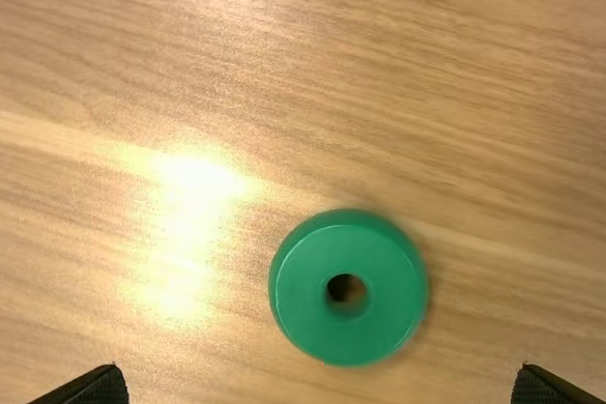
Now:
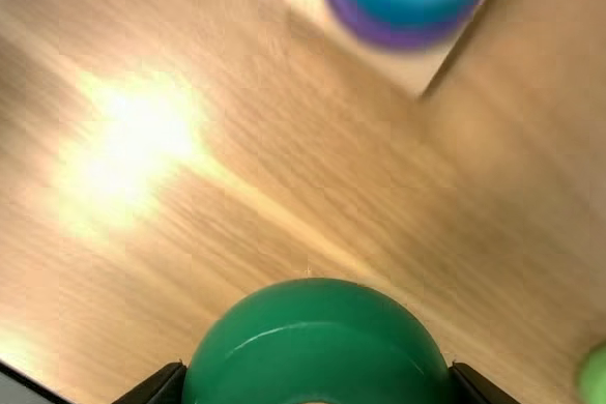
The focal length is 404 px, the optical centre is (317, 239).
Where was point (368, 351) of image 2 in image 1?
moved
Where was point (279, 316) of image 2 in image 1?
moved
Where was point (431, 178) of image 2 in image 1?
[419, 43]
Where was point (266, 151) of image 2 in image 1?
[179, 103]
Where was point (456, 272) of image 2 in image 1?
[517, 169]
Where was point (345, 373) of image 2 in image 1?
moved
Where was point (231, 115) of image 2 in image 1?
[119, 75]
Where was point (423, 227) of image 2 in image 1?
[436, 119]
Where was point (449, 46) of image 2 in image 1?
out of view
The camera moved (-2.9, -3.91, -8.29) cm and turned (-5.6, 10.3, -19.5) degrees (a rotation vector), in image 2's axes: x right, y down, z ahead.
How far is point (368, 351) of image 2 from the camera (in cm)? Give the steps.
In image 1: it moved, so can't triangulate
Depth ≈ 7.7 cm
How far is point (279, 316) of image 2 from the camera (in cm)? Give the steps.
In image 1: it moved, so can't triangulate
Depth ≈ 7.9 cm
